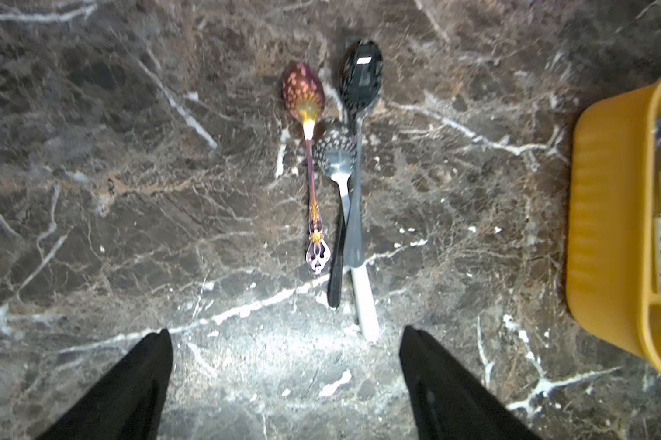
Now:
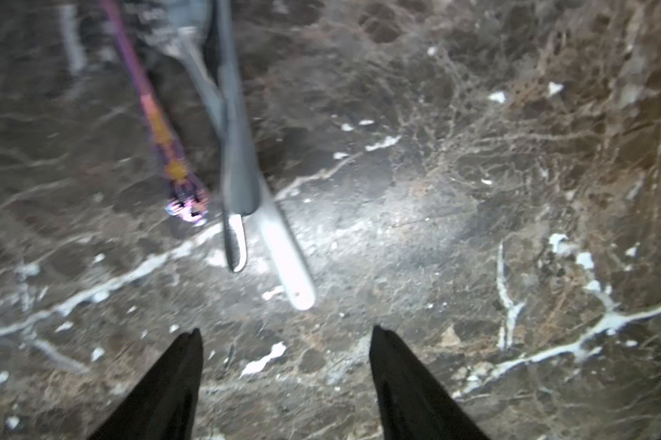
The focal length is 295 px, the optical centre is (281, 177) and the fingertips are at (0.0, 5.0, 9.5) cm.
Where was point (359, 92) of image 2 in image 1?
[409, 213]
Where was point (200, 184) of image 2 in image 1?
[326, 247]
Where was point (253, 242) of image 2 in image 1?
[344, 291]
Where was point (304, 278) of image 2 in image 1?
[373, 319]
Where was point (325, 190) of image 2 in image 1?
[387, 264]
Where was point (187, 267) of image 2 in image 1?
[303, 301]
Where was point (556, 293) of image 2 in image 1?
[510, 357]
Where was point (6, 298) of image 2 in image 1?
[184, 305]
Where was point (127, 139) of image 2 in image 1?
[291, 215]
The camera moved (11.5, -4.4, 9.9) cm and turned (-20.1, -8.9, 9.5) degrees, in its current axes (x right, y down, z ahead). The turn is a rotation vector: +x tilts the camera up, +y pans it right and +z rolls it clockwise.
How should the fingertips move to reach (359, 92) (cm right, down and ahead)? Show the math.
In image 1: (409, 213)
Lens distortion: small
With the camera's turn undone = (409, 213) rotated by (20.1, 8.9, -9.5) degrees = (469, 78)
Shift in x = 469 - 359 = 110 px
Pixels from centre = 469 - 281 = 188 px
Depth = (focal length · move right - pixels from centre · move ahead) / shift = (295 · 11.5 - 188 · 9.9) / 110 = (3392.5 - 1861.2) / 110 = 1531.3 / 110 = 13.9 cm
Right of the camera ≈ 3.7 cm
Down from the camera ≈ -3.8 cm
From the fingertips = (right, down, depth) - fingertips = (3.7, -3.8, 13.9) - (0.0, 5.0, 9.5) = (3.7, -8.8, 4.4) cm
Would closing now pinch that exact spot? no
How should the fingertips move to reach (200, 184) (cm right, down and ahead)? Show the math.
In image 1: (326, 247)
Lens distortion: small
With the camera's turn undone = (326, 247) rotated by (20.1, 8.9, -9.5) degrees = (376, 130)
Shift in x = 376 - 200 = 176 px
Pixels from centre = 376 - 281 = 95 px
Depth = (focal length · move right - pixels from centre · move ahead) / shift = (295 · 11.5 - 95 · 9.9) / 176 = (3392.5 - 940.5) / 176 = 2452 / 176 = 13.9 cm
Right of the camera = (x - centre x) · depth / focal length = (200 - 281) · 13.9 / 295 = -3.8 cm
Down from the camera = (y - centre y) · depth / focal length = (184 - 177) · 13.9 / 295 = 0.3 cm
From the fingertips = (right, down, depth) - fingertips = (-3.8, 0.3, 13.9) - (0.0, 5.0, 9.5) = (-3.8, -4.7, 4.4) cm
Would closing now pinch that exact spot? no
